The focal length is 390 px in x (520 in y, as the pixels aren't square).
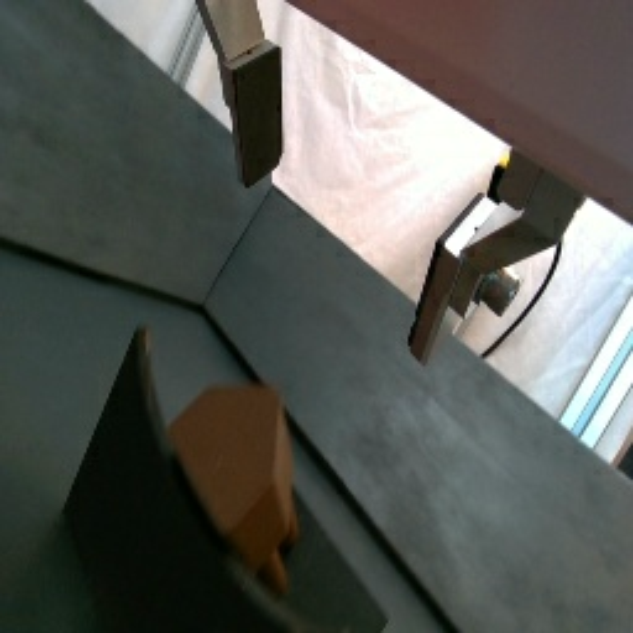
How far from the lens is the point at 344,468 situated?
0.352 m

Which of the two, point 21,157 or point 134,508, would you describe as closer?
point 134,508

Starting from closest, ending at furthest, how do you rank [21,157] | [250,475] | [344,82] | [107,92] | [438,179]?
[250,475] → [21,157] → [107,92] → [438,179] → [344,82]

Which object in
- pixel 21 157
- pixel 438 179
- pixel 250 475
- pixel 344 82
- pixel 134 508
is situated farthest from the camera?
pixel 344 82

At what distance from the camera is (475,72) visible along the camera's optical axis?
7.1 centimetres

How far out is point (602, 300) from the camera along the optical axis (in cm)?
46.7

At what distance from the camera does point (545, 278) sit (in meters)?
0.502

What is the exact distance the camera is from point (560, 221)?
8.9 cm

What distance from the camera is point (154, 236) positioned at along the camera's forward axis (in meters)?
0.416

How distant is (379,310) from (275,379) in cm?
14.4

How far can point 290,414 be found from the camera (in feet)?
1.257

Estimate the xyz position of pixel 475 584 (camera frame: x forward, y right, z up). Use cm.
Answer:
(30.0, 13.1, -15.6)

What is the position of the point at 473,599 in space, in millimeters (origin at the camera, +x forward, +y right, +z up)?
(295, 126, -162)

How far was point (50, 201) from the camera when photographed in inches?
12.93

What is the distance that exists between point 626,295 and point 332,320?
0.352m

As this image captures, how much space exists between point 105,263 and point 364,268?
0.303m

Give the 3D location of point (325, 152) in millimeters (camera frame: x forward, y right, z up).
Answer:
(707, 29, 229)

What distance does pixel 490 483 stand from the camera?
346 millimetres

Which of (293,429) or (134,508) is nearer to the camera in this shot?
(134,508)

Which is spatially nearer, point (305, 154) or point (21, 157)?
point (21, 157)

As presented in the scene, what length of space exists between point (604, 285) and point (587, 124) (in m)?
0.515

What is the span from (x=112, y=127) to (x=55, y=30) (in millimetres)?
72

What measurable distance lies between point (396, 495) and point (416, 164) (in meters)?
0.422
